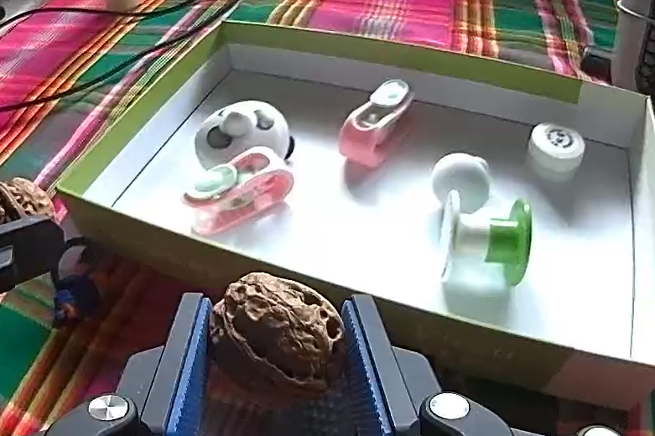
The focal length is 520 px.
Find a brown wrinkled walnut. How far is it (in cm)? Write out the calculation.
Position in the image: (277, 337)
Edge pixels: (253, 389), (303, 285)
Apparent size = sqrt((303 - 253)^2 + (389 - 285)^2) = 115 px
True size: about 2.5 cm
Distance = focal length * true size / apparent size = 520 * 2.5 / 115 = 11.3 cm
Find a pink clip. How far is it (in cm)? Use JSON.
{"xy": [370, 129], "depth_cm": 22.5}
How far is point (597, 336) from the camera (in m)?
0.160
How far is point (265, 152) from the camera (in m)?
0.224
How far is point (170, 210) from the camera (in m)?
0.235
